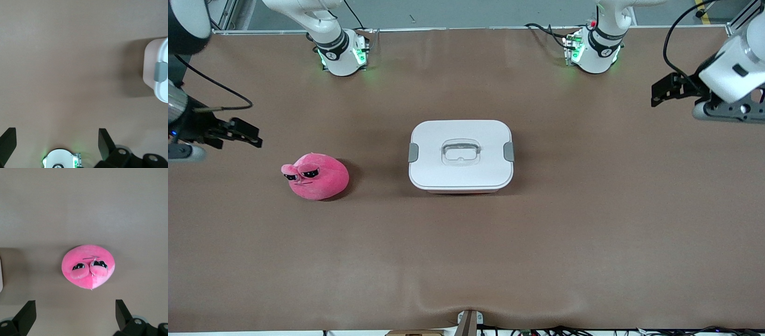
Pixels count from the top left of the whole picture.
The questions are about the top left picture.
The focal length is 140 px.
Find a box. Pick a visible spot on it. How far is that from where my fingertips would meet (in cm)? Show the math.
Where the fingertips would meet: pixel (57, 135), depth ≈ 16.4 cm
Box: pixel (166, 69), depth ≈ 44.4 cm
Ahead = object depth - fingertip depth = 44.4 - 16.4 = 28.0 cm
Right of the fingertips ≈ 33.2 cm
Down from the fingertips ≈ -10.6 cm
Total distance = √(ahead² + right² + down²) = √(28.0² + 33.2² + (-10.6)²) = 44.7 cm
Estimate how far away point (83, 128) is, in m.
0.695
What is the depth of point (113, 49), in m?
0.581
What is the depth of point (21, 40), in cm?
57.0
